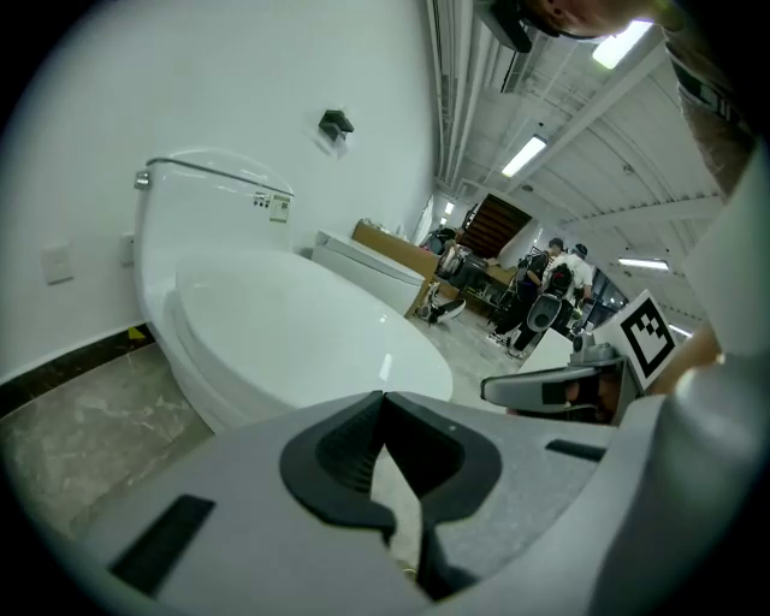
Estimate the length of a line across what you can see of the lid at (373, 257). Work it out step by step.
Actual size ≈ 63.9 cm
Edge pixels: (318, 234), (423, 279)
Size in the image = √((423 - 318)² + (279 - 234)²) = 114 px
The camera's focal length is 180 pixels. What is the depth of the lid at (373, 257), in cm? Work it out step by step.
Distance = focal length · actual size / size in the image = 180 · 63.9 / 114 = 100.9 cm
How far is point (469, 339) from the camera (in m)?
1.900
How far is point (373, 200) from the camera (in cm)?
163.6
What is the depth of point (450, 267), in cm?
424.8
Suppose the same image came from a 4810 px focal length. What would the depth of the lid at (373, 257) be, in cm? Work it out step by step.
Distance = focal length · actual size / size in the image = 4810 · 63.9 / 114 = 2696.1 cm
